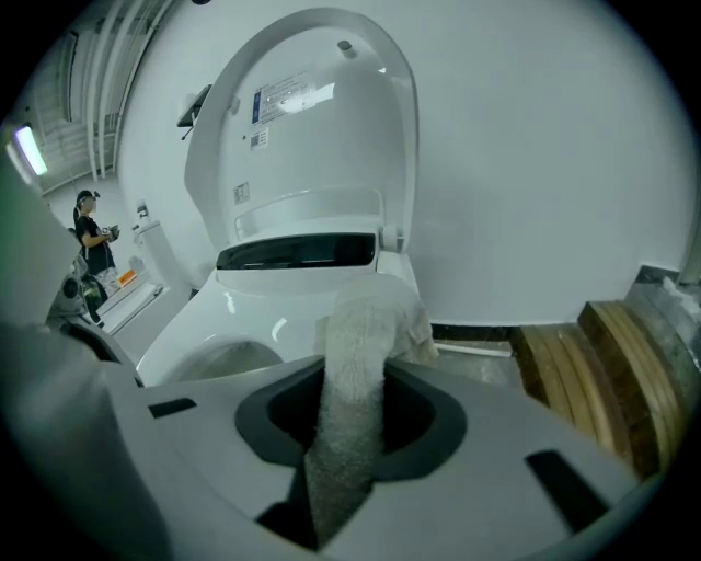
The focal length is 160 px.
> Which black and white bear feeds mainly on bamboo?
The giant panda
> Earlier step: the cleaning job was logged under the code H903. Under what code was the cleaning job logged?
The cleaning job was logged under the code H903.
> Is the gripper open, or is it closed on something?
The gripper is closed on a pale cloth.
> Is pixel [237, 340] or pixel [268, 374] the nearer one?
pixel [268, 374]
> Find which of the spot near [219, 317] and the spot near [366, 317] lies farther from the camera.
the spot near [219, 317]
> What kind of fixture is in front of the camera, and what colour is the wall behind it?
It is a white toilet with its lid up, against a plain pale wall.
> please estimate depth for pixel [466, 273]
44.8 cm
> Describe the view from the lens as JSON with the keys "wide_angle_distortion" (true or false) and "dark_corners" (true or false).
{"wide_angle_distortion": true, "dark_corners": true}
